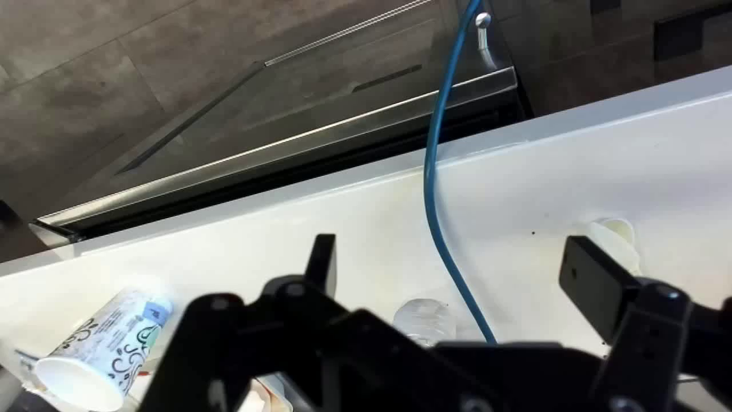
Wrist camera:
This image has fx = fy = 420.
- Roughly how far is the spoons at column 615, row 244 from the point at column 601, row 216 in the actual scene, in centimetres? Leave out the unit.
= 2.6
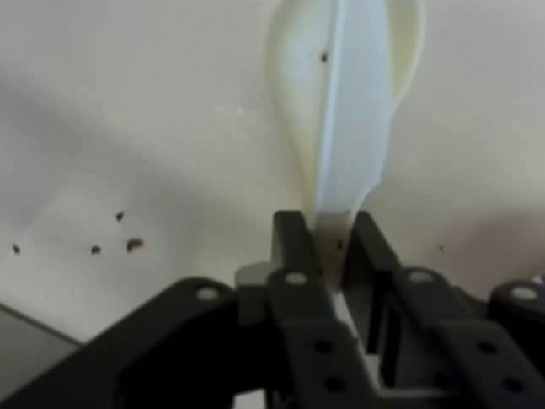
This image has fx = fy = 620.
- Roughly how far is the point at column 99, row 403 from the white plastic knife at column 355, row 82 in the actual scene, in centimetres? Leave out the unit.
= 10.4
